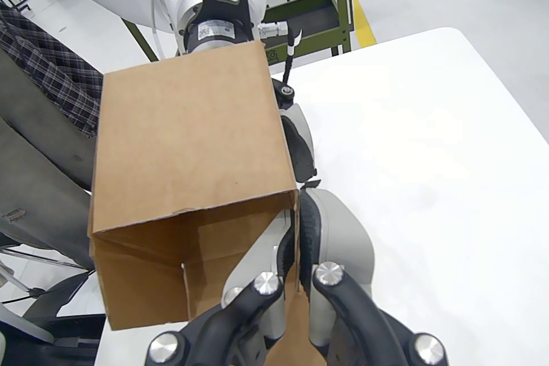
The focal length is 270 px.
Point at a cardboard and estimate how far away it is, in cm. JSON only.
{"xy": [193, 168], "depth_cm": 11.0}
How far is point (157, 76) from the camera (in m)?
0.127
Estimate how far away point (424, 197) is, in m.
0.327
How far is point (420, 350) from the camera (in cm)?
6.4
